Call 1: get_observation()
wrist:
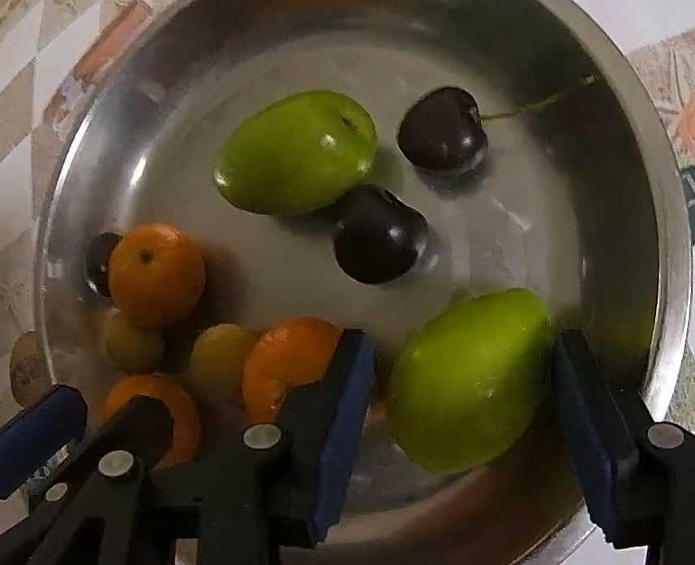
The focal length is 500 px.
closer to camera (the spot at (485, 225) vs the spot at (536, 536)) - the spot at (536, 536)
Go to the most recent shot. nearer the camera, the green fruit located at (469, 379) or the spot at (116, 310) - the green fruit located at (469, 379)
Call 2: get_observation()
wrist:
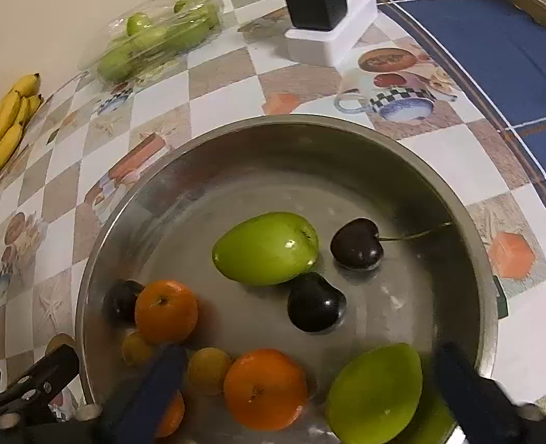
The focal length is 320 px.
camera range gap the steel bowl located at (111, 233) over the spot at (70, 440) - 14 cm
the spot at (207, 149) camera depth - 20 cm
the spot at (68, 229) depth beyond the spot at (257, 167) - 5 cm
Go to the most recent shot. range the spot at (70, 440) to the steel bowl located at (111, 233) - 16 cm
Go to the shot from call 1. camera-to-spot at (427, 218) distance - 16 cm
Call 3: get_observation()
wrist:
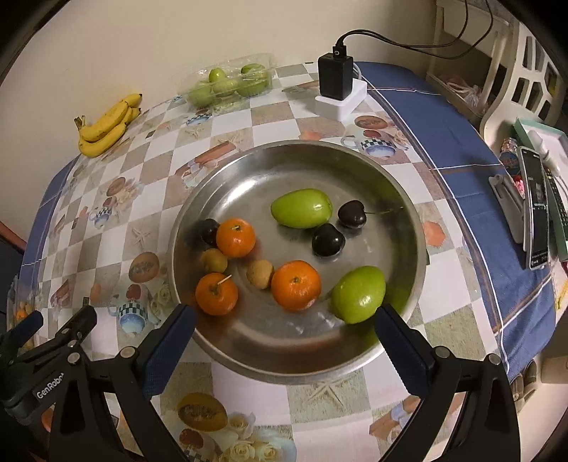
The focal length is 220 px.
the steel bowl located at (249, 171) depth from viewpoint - 23 cm
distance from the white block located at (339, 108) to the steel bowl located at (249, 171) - 16 cm
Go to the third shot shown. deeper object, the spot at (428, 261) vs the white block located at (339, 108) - the white block located at (339, 108)
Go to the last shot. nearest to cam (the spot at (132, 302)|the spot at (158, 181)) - the spot at (132, 302)
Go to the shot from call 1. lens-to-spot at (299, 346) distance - 14 cm
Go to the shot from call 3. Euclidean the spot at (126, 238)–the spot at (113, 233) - 4 cm
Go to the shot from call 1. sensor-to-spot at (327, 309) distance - 17 cm
